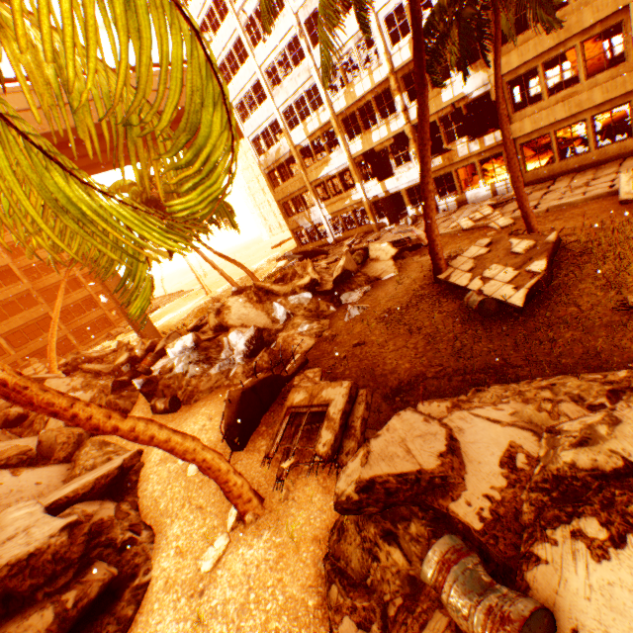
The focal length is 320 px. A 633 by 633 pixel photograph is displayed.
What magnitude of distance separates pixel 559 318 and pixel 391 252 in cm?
807

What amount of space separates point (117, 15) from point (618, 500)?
14.6 feet

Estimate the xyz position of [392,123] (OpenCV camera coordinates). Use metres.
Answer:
(4.84, -12.36, 20.23)

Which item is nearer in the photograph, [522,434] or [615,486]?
[615,486]

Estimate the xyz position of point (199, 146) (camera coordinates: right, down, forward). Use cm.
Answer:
(-70, -101, 188)

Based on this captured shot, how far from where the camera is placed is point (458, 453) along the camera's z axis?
4211 mm

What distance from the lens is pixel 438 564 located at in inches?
108

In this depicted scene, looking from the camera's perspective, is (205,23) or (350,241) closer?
(350,241)

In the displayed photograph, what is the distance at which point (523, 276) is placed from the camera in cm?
836

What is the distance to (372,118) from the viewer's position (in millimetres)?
25203

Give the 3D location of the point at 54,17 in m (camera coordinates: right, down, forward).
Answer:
(-1.59, -1.82, 1.92)

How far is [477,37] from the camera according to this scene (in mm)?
8383

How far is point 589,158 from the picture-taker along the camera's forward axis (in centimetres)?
1522

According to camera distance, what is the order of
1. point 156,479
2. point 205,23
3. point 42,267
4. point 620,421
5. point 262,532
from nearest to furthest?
point 620,421, point 262,532, point 156,479, point 205,23, point 42,267

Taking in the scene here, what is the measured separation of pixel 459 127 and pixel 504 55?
28.8 ft

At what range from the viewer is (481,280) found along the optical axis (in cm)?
936

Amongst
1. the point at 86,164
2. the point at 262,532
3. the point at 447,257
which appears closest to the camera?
the point at 262,532

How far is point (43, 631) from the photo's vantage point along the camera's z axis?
4.22m

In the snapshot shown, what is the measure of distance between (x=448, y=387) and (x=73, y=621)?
712 cm

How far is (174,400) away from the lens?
33.8 feet

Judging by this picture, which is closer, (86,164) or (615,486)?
(615,486)

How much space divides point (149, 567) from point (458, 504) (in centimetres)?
511

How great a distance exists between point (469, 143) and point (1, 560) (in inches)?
907
